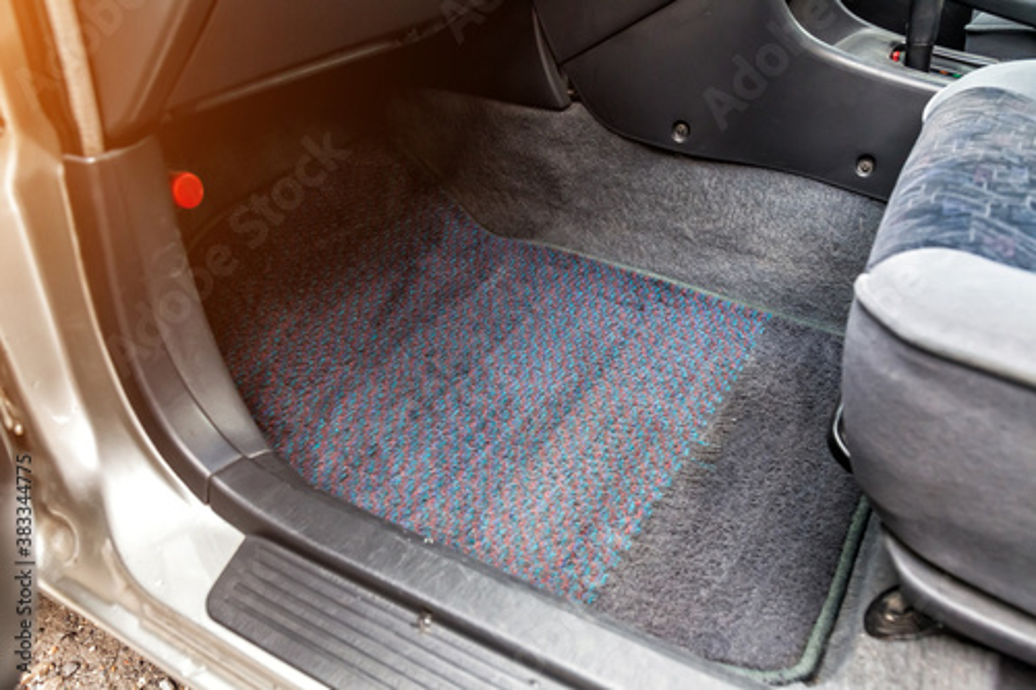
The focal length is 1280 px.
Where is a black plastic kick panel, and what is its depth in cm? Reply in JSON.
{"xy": [156, 313], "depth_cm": 94.8}
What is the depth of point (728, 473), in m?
1.059
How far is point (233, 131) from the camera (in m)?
1.286
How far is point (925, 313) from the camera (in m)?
0.745
